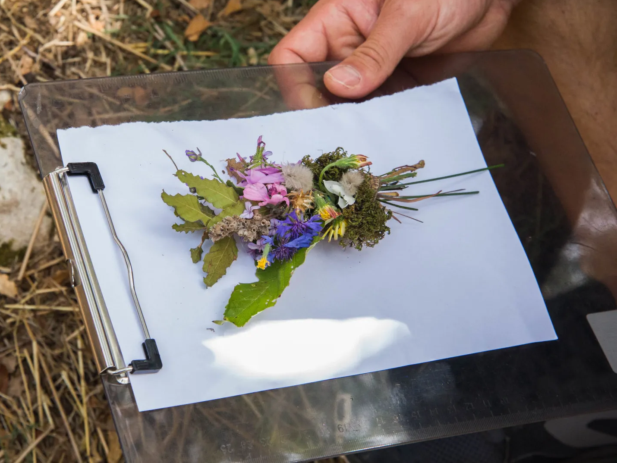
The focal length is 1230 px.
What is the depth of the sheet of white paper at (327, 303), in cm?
58.7
